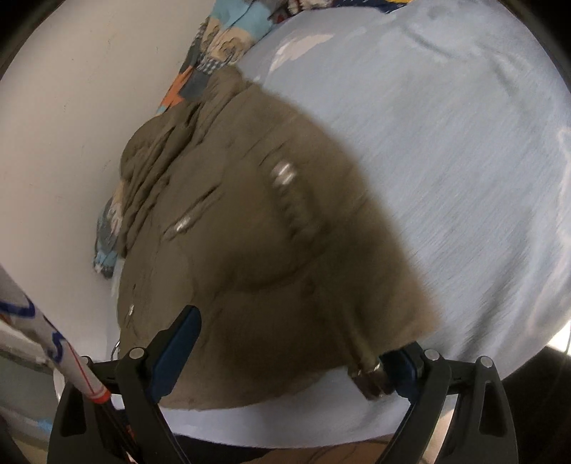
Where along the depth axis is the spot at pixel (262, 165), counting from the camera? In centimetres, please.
13.0 cm from the camera.
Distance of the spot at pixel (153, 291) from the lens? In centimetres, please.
Maybe 22.4 cm.
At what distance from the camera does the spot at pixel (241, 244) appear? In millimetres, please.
Approximately 126 mm.
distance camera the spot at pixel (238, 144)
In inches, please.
Looks like 6.2 in.
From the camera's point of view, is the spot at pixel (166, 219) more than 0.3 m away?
No
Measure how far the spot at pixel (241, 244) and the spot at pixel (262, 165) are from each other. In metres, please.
They're about 0.051 m apart.
